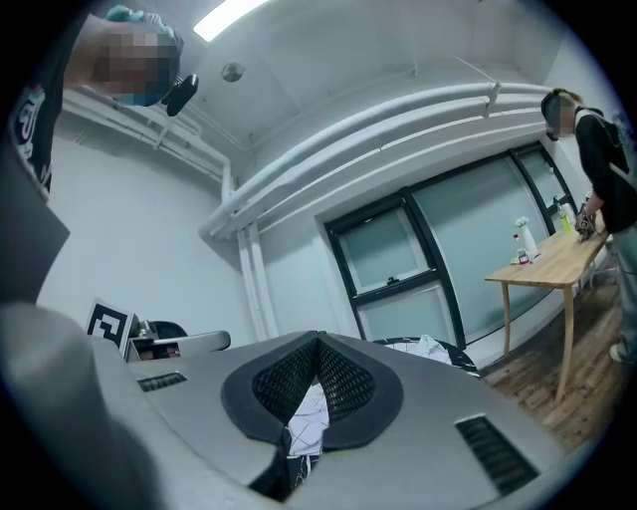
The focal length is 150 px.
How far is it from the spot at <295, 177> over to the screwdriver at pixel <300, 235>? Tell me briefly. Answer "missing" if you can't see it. missing
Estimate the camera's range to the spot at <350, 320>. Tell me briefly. From where the picture was taken, the spot at <350, 320> is about 48.7 inches away.
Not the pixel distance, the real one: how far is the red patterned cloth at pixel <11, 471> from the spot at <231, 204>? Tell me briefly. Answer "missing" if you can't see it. missing
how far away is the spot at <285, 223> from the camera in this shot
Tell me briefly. The z-distance from the camera to the spot at <285, 223> is 59.5 inches.
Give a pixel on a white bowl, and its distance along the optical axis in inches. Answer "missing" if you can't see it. missing
